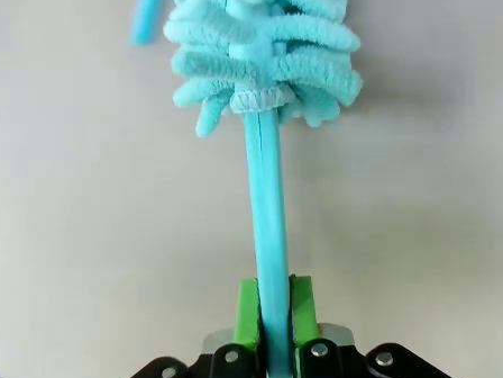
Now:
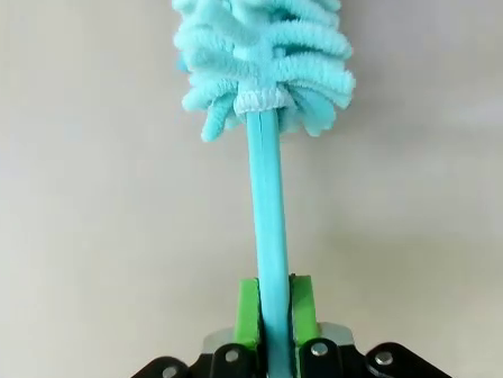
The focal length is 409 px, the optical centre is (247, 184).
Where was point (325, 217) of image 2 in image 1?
[308, 214]
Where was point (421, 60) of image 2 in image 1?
[427, 43]
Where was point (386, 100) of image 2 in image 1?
[384, 87]
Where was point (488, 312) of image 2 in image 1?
[482, 324]
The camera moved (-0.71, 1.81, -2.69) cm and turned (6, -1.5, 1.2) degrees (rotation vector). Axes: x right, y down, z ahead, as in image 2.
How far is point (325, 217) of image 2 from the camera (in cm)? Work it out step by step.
Match in image 1: (308, 214)
Lens distortion: small
Without the rotation = (308, 214) rotated by (-6, 1.5, -1.2) degrees = (321, 256)
Parallax in y = 256 - 217 = 39 px
Pixels from centre = 256 - 184 = 72 px
Depth = (focal length * move down - pixels from centre * move ahead) / parallax = (409 * 1.81 - 72 * (-2.69)) / 39 = (740.29 - (-193.68)) / 39 = 933.97 / 39 = 23.9 cm
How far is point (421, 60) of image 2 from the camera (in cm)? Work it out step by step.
Match in image 1: (427, 43)
Lens distortion: too large to triangulate
Depth: about 20.9 cm
